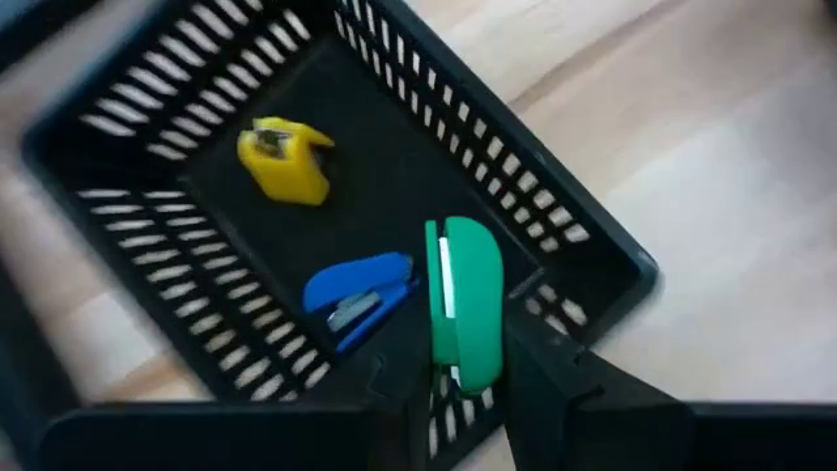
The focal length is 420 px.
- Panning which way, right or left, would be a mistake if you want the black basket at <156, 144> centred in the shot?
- Right.
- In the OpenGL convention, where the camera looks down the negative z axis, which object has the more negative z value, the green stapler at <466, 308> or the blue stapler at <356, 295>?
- The blue stapler.
